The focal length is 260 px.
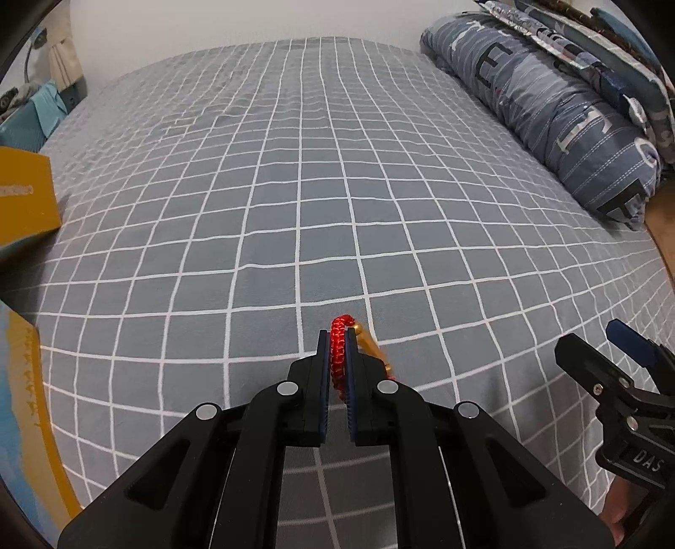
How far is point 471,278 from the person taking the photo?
0.682 ft

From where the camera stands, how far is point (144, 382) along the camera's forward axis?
0.133 m

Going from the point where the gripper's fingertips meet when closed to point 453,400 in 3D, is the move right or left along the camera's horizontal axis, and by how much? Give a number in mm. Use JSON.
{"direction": "right", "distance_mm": 81}

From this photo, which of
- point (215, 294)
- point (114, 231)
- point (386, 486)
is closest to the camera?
point (386, 486)

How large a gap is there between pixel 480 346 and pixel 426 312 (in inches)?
2.10

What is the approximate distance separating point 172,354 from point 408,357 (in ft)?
0.534

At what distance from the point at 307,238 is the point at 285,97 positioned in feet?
1.283

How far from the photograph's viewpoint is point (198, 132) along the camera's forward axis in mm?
332

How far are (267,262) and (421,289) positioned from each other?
0.123 metres

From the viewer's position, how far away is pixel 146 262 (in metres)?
0.189

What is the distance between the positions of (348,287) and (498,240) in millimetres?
180

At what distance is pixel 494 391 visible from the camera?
15.4 cm

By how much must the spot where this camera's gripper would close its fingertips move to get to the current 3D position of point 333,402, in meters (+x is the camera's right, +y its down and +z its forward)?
(-0.001, 0.042, 0.015)

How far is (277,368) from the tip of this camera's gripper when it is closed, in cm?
4.8

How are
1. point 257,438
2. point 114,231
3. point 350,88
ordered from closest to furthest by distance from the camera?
point 257,438 < point 114,231 < point 350,88

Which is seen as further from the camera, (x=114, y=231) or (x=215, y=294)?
(x=114, y=231)

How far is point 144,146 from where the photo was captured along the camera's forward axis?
0.314m

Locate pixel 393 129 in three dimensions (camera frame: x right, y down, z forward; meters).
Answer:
(0.095, -0.244, 0.374)

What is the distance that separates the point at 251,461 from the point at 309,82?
25.95 inches

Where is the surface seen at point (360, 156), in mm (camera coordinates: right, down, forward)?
(31, -156, 309)

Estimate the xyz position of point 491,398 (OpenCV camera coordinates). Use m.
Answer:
(0.115, 0.090, 0.151)

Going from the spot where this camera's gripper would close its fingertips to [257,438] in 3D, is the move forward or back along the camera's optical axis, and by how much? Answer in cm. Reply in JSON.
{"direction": "back", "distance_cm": 8.1}

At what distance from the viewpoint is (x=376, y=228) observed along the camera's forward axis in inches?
9.08

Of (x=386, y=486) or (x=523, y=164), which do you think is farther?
(x=523, y=164)

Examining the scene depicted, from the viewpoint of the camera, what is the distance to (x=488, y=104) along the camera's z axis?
0.520m

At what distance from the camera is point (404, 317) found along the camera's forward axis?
18.2 centimetres

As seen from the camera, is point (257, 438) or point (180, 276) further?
point (180, 276)
